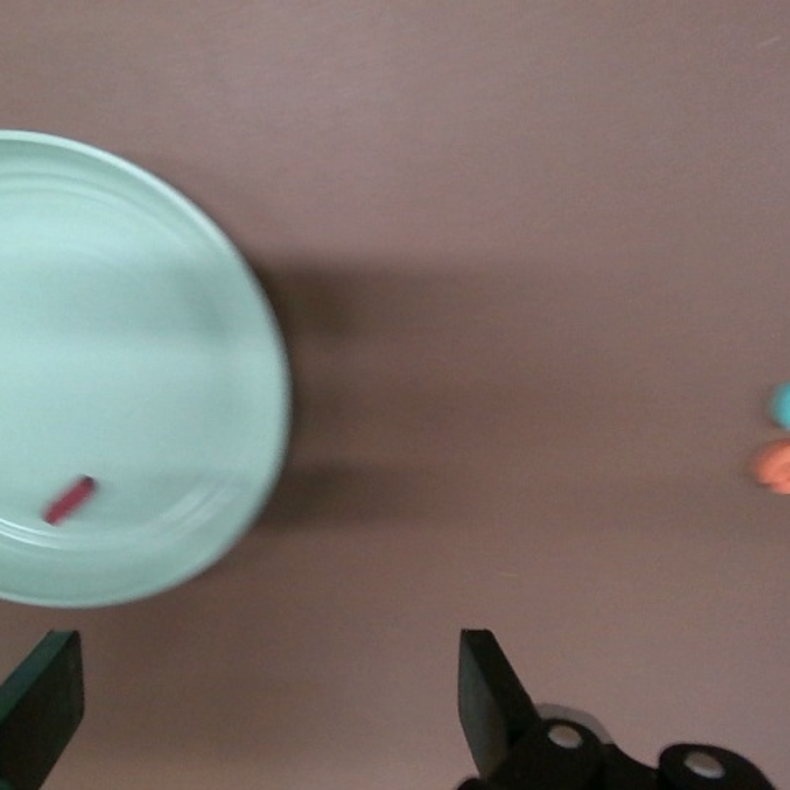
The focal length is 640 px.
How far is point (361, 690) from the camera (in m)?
0.34
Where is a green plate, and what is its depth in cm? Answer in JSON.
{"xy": [17, 320], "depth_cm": 26.2}
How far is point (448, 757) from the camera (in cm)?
35.2
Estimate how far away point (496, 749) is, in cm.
11.7
